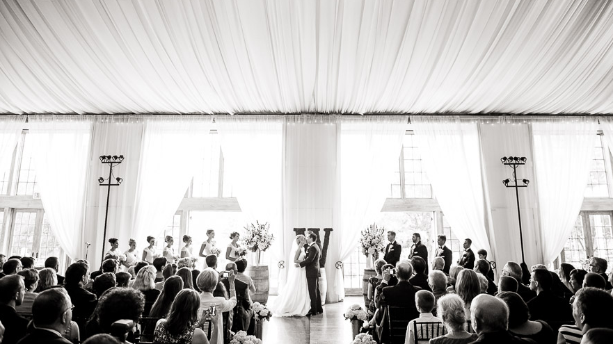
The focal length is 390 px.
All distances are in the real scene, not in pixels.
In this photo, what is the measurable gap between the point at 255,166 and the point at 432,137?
445 centimetres

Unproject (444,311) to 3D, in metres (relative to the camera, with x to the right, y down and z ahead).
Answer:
(0.91, 0.92, 2.56)

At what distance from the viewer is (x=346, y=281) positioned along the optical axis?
9.51 m

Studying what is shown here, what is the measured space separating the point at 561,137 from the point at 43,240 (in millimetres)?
13301

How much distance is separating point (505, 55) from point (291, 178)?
17.1 feet

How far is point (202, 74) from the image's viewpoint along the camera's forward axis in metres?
7.18

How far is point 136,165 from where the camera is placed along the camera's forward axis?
9731mm

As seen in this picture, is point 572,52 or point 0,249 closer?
point 572,52

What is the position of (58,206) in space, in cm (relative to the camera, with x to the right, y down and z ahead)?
(-604, 85, 949)

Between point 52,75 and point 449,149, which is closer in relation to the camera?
point 52,75

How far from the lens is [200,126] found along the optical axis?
988 cm

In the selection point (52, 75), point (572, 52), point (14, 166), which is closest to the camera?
point (572, 52)

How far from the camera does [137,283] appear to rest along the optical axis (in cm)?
395

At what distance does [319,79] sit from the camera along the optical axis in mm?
7416

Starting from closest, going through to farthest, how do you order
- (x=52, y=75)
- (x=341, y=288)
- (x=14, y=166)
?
(x=52, y=75) → (x=341, y=288) → (x=14, y=166)

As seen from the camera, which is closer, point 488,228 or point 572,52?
point 572,52

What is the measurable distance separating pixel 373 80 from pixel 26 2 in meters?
5.44

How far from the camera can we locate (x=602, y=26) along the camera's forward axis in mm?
5361

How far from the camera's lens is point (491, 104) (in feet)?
29.3

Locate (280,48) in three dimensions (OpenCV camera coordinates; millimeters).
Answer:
(-404, -1942, 6111)

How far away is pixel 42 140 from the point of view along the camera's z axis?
386 inches

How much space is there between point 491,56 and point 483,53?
203mm

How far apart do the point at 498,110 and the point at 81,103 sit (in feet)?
32.2
